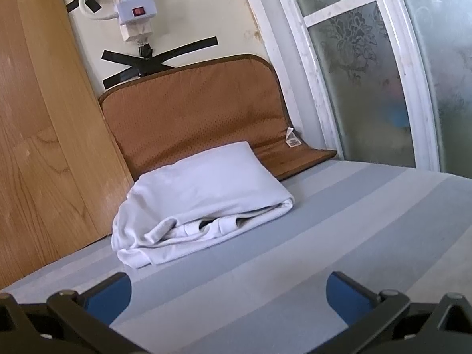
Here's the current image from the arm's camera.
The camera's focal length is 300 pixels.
Which side of the white power strip is the white folded garment seen at (205,199) on in the image, left or right?
(A) left (B) right
Answer:
B
In the image, should the white power strip move up or down to reach the white folded garment seen at (205,199)?
(A) up (B) down
Answer:
B
